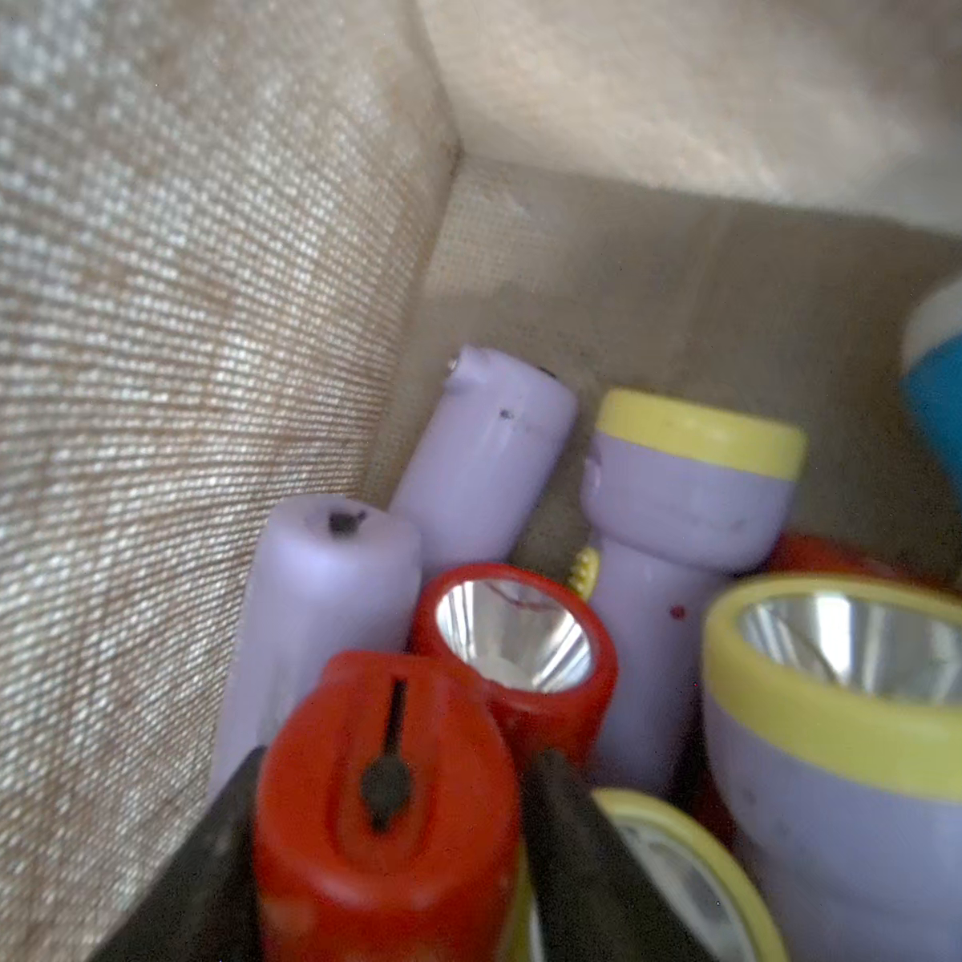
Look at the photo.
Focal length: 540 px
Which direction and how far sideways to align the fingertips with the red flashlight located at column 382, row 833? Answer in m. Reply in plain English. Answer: Measured left/right from the fingertips, the red flashlight located at column 382, row 833 sits 0.004 m left.
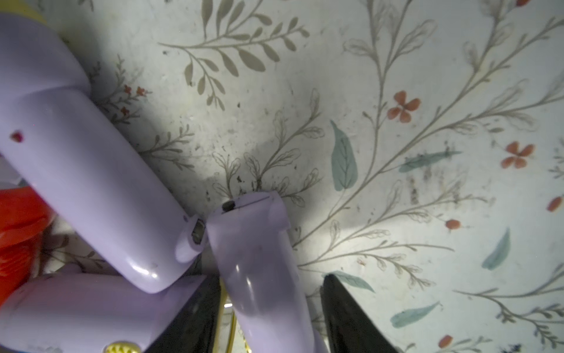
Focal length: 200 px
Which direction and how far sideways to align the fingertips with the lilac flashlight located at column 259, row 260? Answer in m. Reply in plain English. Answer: Measured left/right from the fingertips, the lilac flashlight located at column 259, row 260 sits 0.007 m left.
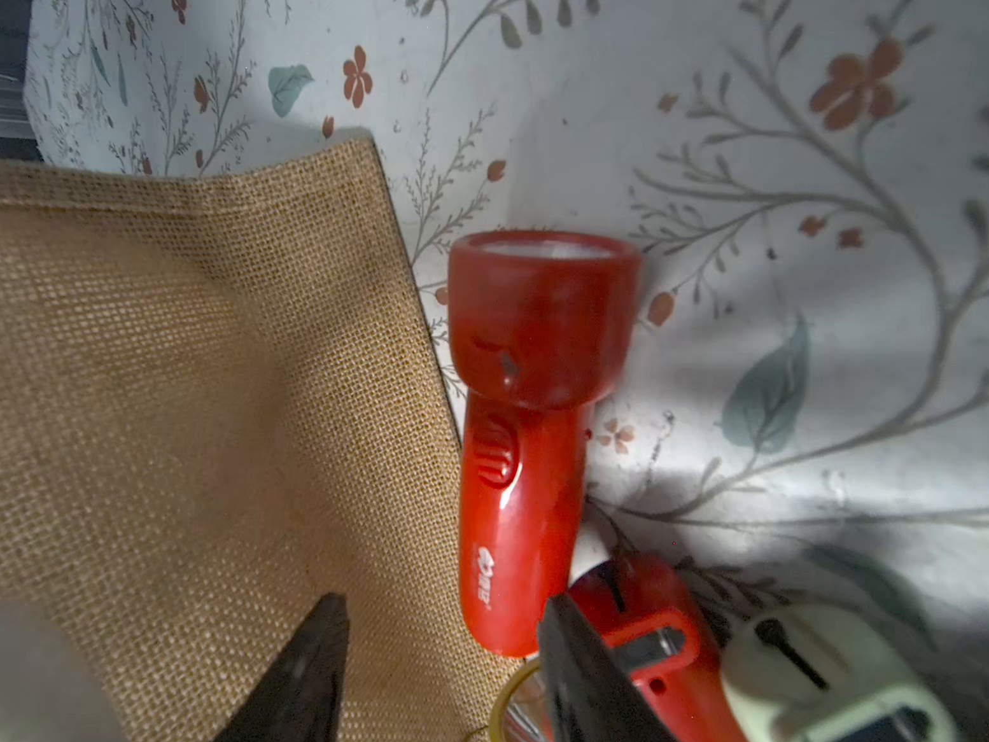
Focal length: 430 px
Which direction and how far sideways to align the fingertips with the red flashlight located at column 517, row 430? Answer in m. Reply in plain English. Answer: Measured left/right from the fingertips, the red flashlight located at column 517, row 430 sits 0.016 m right.
